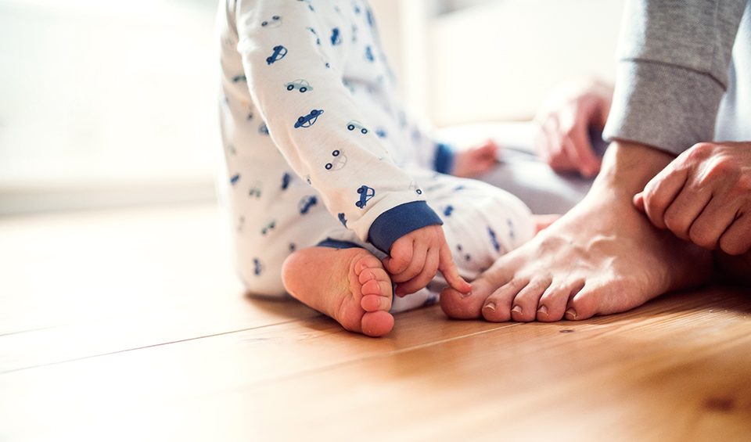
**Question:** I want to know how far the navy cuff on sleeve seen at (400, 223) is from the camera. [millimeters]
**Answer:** 534 mm

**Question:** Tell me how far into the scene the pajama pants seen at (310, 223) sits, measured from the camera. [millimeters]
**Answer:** 667 mm

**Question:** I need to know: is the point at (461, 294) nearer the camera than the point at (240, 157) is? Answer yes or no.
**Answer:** yes

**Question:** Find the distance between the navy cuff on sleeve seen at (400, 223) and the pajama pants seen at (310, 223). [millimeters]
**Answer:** 155 mm

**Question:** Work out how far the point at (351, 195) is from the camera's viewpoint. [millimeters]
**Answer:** 544 mm

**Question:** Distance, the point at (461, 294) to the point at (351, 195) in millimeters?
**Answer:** 126 mm

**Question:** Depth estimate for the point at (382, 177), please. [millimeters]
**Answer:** 549 mm

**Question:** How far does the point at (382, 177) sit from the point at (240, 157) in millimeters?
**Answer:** 203 mm

